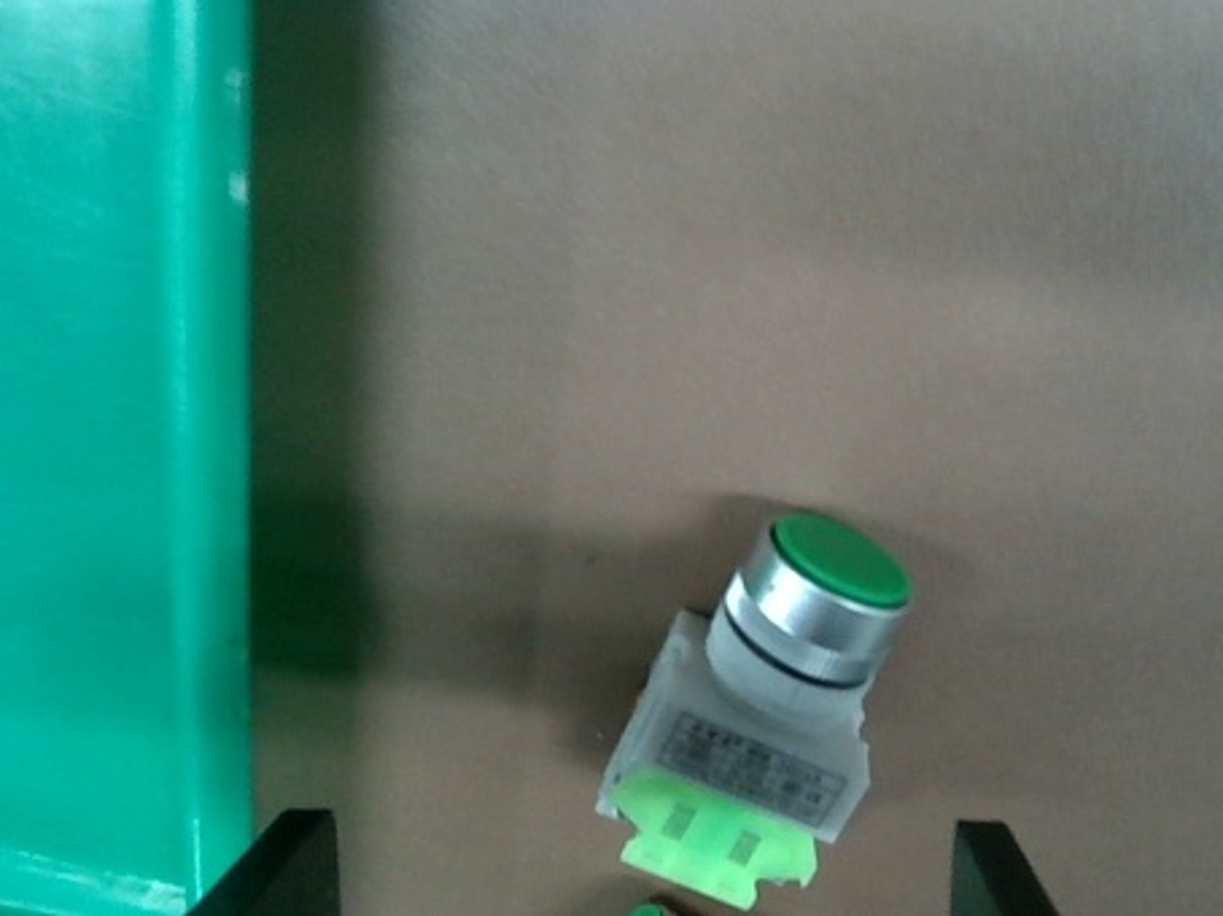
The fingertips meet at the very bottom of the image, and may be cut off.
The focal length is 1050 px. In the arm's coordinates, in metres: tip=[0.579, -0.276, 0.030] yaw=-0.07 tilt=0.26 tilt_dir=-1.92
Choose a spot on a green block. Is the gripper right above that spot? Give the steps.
Green block: pixel (758, 707)
Where the gripper would land: (654, 838)
Error right in the picture ≈ 0.017 m
Error up in the picture ≈ 0.024 m
Picture right, in the arm's axes = (cos(yaw), sin(yaw)) = (cos(-0.07), sin(-0.07)) = (0.998, -0.070)
Picture up, in the arm's axes = (-sin(yaw), cos(yaw)) = (0.070, 0.998)
Move = error right × picture right + error up × picture up = 0.017 × (0.998, -0.070) + 0.024 × (0.070, 0.998) = (0.019, 0.023) m
New position = tip + move = (0.579, -0.276) + (0.019, 0.023) = (0.598, -0.253) m
Length of the move = √(0.019² + 0.023²) = 0.030 m
Lined up (within 0.02 m)? 0.030 ≥ 0.02, so no
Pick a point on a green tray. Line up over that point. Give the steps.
Green tray: pixel (33, 367)
Where the gripper would land: (654, 838)
Error right in the picture ≈ -0.107 m
Error up in the picture ≈ 0.076 m
Picture right, in the arm's axes = (cos(yaw), sin(yaw)) = (cos(-0.07), sin(-0.07)) = (0.998, -0.070)
Picture up, in the arm's axes = (-sin(yaw), cos(yaw)) = (0.070, 0.998)
Move = error right × picture right + error up × picture up = -0.107 × (0.998, -0.070) + 0.076 × (0.070, 0.998) = (-0.101, 0.083) m
New position = tip + move = (0.579, -0.276) + (-0.101, 0.083) = (0.478, -0.193) m
Length of the move = √((-0.101)² + 0.083²) = 0.131 m
Lined up to begin with (within 0.02 m)? 0.131 ≥ 0.02, so no
